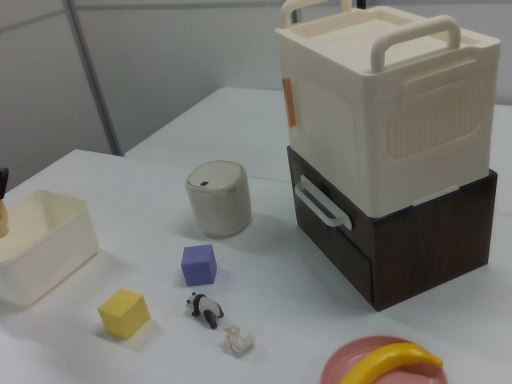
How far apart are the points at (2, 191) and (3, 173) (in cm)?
3.8
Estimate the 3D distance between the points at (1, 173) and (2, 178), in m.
0.01
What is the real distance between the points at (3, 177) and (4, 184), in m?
0.01
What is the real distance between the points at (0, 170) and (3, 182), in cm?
2.5
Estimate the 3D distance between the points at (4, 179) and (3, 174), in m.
0.01
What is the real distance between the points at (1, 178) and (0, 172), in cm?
1.3
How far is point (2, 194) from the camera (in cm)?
106.7
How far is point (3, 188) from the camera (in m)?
1.06
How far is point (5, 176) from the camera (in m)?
1.06
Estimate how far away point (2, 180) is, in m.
1.06
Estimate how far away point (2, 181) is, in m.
1.06
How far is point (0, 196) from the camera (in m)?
1.07
